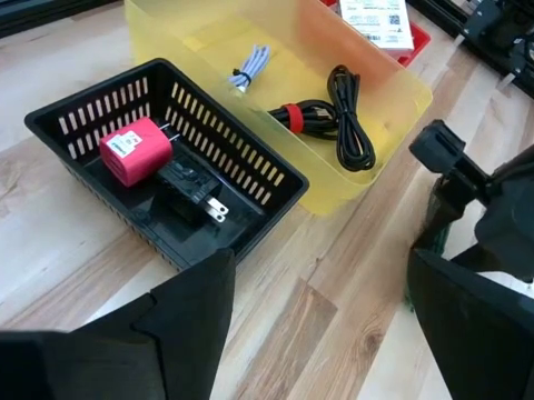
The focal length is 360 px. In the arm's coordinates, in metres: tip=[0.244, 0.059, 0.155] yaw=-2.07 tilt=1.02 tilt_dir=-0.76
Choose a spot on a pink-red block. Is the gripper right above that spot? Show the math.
Pink-red block: at (134, 152)
Going straight down, the gripper lands at: (211, 368)
Error right in the image: about -0.080 m
Error up in the image: about 0.127 m
Image right, in the arm's axes = (cos(yaw), sin(yaw)) = (cos(-2.07), sin(-2.07)) = (-0.479, -0.878)
Image up, in the arm's axes = (-sin(yaw), cos(yaw)) = (0.878, -0.479)
Move = error right * image right + error up * image up = -0.080 * (-0.479, -0.878) + 0.127 * (0.878, -0.479) = (0.150, 0.009) m
New position = tip + move = (0.244, 0.059) + (0.150, 0.009) = (0.394, 0.068) m
Distance to move = sqrt(0.150^2 + 0.009^2) = 0.150 m
Lined up (within 0.02 m)? 0.150 >= 0.02, so no
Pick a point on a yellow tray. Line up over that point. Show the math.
Yellow tray: at (389, 82)
Going straight down, the gripper lands at: (211, 368)
Error right in the image: about 0.144 m
Error up in the image: about 0.287 m
Image right, in the arm's axes = (cos(yaw), sin(yaw)) = (cos(-2.07), sin(-2.07)) = (-0.479, -0.878)
Image up, in the arm's axes = (-sin(yaw), cos(yaw)) = (0.878, -0.479)
Move = error right * image right + error up * image up = 0.144 * (-0.479, -0.878) + 0.287 * (0.878, -0.479) = (0.183, -0.264) m
New position = tip + move = (0.244, 0.059) + (0.183, -0.264) = (0.427, -0.205) m
Distance to move = sqrt(0.183^2 + (-0.264)^2) = 0.321 m
Lined up already (within 0.02 m)? 0.321 >= 0.02, so no
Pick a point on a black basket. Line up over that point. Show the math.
Black basket: at (166, 156)
Going straight down, the gripper lands at: (211, 368)
Error right in the image: about -0.059 m
Error up in the image: about 0.137 m
Image right, in the arm's axes = (cos(yaw), sin(yaw)) = (cos(-2.07), sin(-2.07)) = (-0.479, -0.878)
Image up, in the arm's axes = (-sin(yaw), cos(yaw)) = (0.878, -0.479)
Move = error right * image right + error up * image up = -0.059 * (-0.479, -0.878) + 0.137 * (0.878, -0.479) = (0.149, -0.014) m
New position = tip + move = (0.244, 0.059) + (0.149, -0.014) = (0.393, 0.045) m
Distance to move = sqrt(0.149^2 + (-0.014)^2) = 0.150 m
Lined up already (within 0.02 m)? 0.150 >= 0.02, so no
